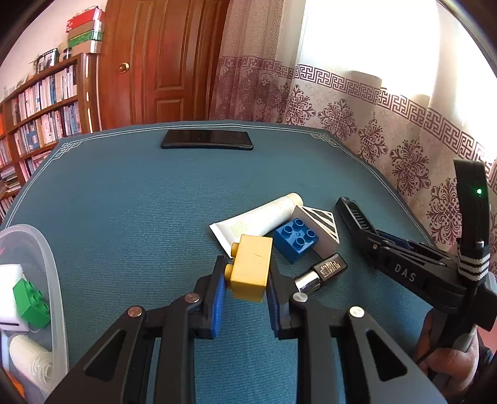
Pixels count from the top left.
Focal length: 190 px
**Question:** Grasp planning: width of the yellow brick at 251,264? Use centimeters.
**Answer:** 2.0 centimeters

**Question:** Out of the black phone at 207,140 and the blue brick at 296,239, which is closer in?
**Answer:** the blue brick

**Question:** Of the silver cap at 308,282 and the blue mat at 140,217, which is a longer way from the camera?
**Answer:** the blue mat

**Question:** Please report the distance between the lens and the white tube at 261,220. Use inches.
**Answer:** 7.1 inches

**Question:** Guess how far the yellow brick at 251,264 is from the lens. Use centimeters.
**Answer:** 10.1 centimeters

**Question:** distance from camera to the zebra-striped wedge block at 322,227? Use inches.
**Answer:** 6.6 inches

